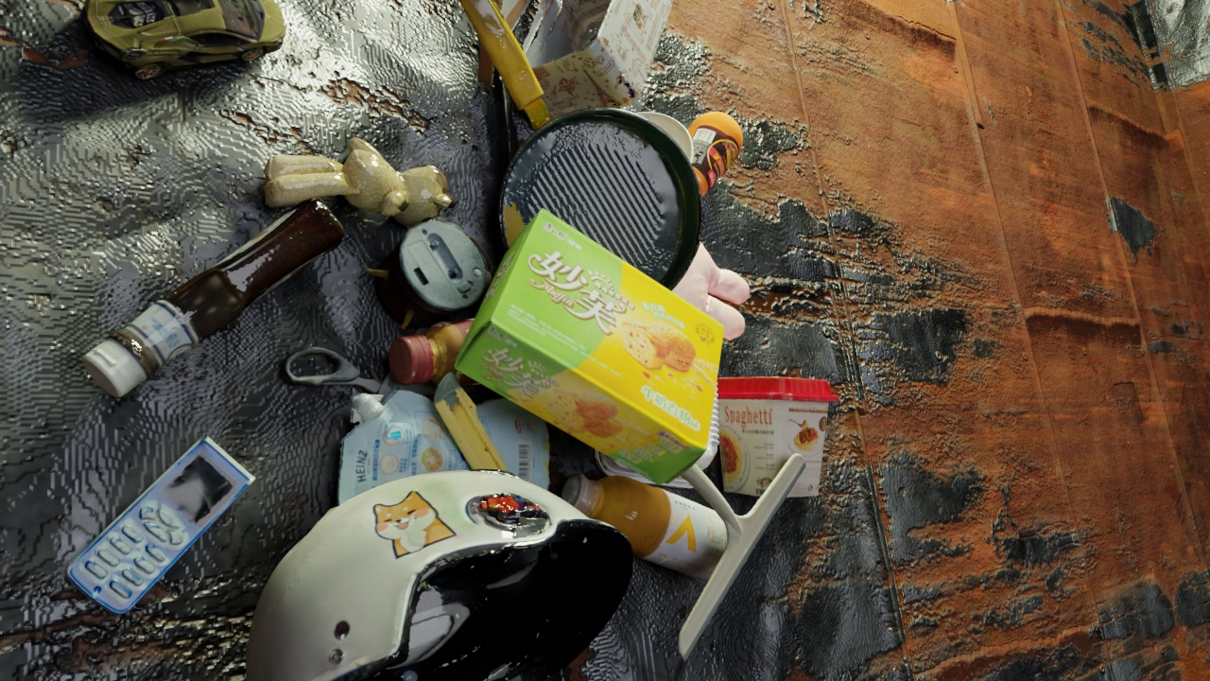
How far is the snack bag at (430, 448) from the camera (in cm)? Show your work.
Edge pixels: (340, 450), (548, 434)
Actual span ~ 17.3 cm
Span in the image = sqrt((548 - 340)**2 + (450 - 434)**2) = 209 px
Focal length ~ 870 px
Depth = focal length * actual span / span in the image = 870 * 17.3 / 209 = 72.0 cm
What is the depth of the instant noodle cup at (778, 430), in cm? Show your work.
Edge pixels: (718, 400), (839, 400)
Actual span ~ 12.9 cm
Span in the image = 839 - 718 = 121 px
Depth = focal length * actual span / span in the image = 870 * 12.9 / 121 = 92.8 cm
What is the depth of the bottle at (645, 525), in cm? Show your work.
Edge pixels: (563, 488), (723, 551)
Actual span ~ 16.3 cm
Span in the image = sqrt((723 - 563)**2 + (551 - 488)**2) = 172 px
Depth = focal length * actual span / span in the image = 870 * 16.3 / 172 = 82.4 cm
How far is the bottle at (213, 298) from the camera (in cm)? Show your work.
Edge pixels: (94, 380), (333, 215)
Actual span ~ 20.8 cm
Span in the image = sqrt((333 - 94)**2 + (380 - 215)**2) = 290 px
Depth = focal length * actual span / span in the image = 870 * 20.8 / 290 = 62.4 cm
